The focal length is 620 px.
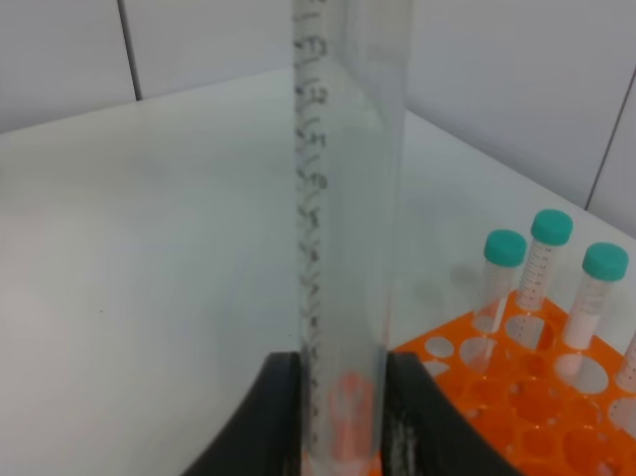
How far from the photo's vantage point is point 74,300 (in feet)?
1.470

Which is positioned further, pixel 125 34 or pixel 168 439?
pixel 125 34

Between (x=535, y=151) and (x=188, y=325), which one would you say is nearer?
(x=188, y=325)

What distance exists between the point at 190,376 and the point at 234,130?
1.083 feet

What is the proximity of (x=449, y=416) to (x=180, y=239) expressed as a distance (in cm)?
43.9

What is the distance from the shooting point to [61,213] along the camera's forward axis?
0.530m

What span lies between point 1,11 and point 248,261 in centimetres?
35.4

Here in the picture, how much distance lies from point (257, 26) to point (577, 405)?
28.17 inches

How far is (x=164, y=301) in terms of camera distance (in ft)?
1.480

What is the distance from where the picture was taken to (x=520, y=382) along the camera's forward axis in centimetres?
34.3

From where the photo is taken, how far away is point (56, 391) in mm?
385

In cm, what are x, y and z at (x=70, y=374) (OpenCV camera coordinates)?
(-15.7, 8.6, 39.6)

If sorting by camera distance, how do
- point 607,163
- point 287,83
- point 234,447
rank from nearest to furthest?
1. point 234,447
2. point 607,163
3. point 287,83

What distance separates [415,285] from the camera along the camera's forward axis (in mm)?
476

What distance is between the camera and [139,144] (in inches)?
24.71

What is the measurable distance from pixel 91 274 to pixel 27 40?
0.966ft

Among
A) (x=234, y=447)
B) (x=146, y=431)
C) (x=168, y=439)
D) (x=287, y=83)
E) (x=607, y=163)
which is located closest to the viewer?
(x=234, y=447)

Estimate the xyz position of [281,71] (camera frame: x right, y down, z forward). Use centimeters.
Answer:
(-4.6, -21.1, 78.6)

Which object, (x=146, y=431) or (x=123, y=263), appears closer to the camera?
(x=146, y=431)

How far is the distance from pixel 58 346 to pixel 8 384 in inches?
1.48

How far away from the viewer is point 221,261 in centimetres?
49.0

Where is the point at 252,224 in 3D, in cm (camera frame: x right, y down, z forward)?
(-5.6, -1.1, 52.8)

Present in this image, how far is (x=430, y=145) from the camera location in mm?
652
